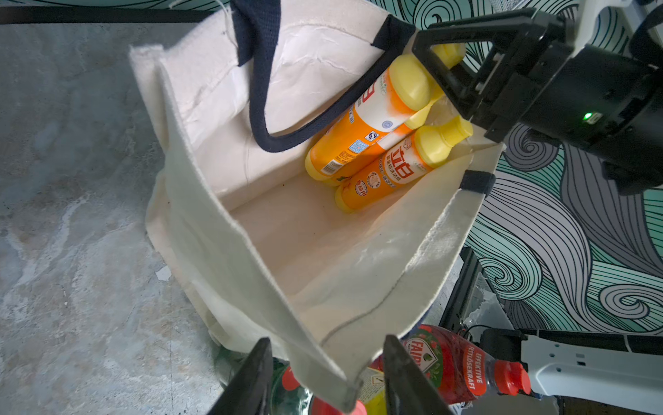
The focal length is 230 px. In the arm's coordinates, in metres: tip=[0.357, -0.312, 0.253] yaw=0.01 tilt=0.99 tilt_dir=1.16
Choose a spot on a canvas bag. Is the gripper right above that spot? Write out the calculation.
Canvas bag: pixel (224, 218)
Going straight down, the gripper lands at: (222, 325)
Gap right in the image ≈ -0.047 m
Gap up in the image ≈ 0.042 m
Image right, in the arm's axes = (cos(yaw), sin(yaw)) = (cos(0.01), sin(0.01)) = (1.000, 0.010)
Image up, in the arm's axes = (-sin(yaw), cos(yaw)) = (-0.010, 1.000)
Move = gap right × image right + gap up × image up = -0.047 × (1.000, 0.010) + 0.042 × (-0.010, 1.000) = (-0.047, 0.042) m
New position = tip + move = (0.357, -0.312) + (-0.047, 0.042) = (0.310, -0.270) m
Distance to move = √((-0.047)² + 0.042²) = 0.063 m
Lined up (within 0.02 m)? 0.063 ≥ 0.02, so no
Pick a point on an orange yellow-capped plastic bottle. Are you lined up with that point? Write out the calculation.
Orange yellow-capped plastic bottle: pixel (420, 153)
Going straight down, the gripper lands at: (222, 325)
Gap right in the image ≈ 0.172 m
Gap up in the image ≈ 0.187 m
Image right, in the arm's axes = (cos(yaw), sin(yaw)) = (cos(0.01), sin(0.01)) = (1.000, 0.010)
Image up, in the arm's axes = (-sin(yaw), cos(yaw)) = (-0.010, 1.000)
Move = gap right × image right + gap up × image up = 0.172 × (1.000, 0.010) + 0.187 × (-0.010, 1.000) = (0.170, 0.189) m
New position = tip + move = (0.357, -0.312) + (0.170, 0.189) = (0.527, -0.123) m
Distance to move = √(0.170² + 0.189²) = 0.254 m
Lined up (within 0.02 m)? 0.254 ≥ 0.02, so no
